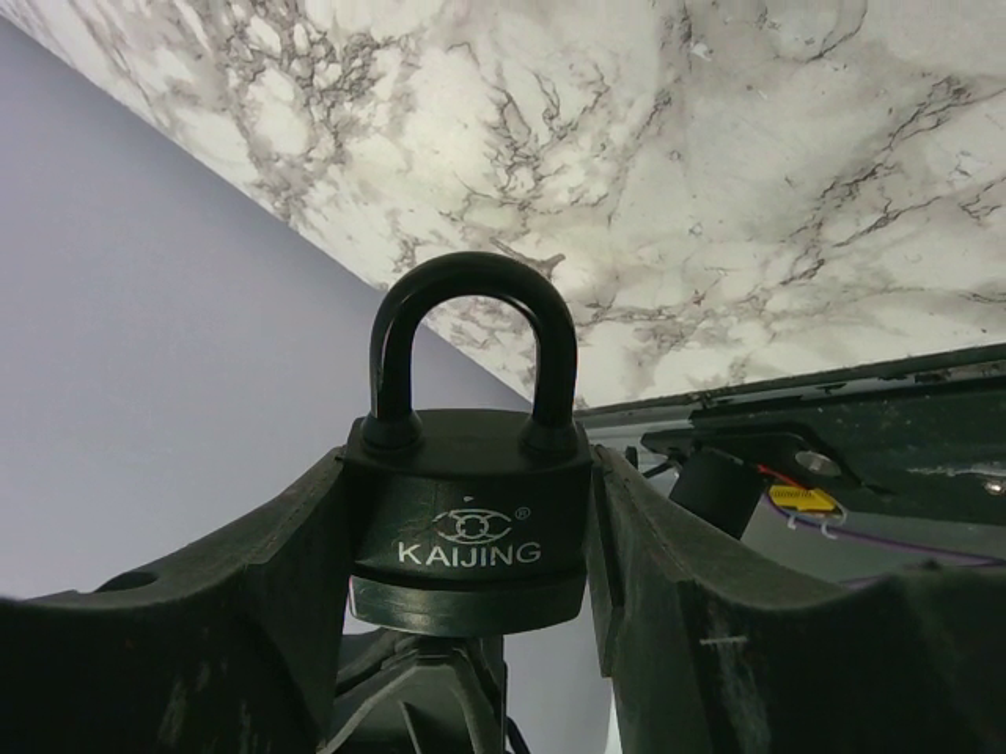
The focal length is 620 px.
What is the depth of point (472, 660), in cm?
18.8
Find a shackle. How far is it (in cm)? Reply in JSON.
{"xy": [466, 274], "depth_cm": 11.8}
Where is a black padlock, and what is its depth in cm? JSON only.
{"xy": [469, 495], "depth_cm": 12.9}
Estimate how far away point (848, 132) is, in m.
0.210
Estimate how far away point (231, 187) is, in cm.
66.0
